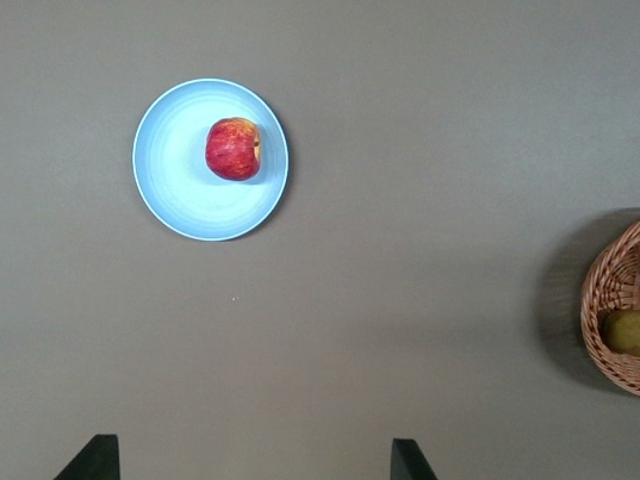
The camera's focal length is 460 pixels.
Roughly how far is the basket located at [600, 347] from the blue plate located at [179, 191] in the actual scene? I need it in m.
0.566 meters.
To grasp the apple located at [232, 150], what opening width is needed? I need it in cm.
6.1 centimeters.
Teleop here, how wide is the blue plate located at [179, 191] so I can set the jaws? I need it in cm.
20.1 centimeters.
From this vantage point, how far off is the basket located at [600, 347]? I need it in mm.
564 millimeters.
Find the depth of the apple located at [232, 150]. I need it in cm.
53.0 centimeters.
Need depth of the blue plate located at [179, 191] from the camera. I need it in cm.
60.9 centimeters.
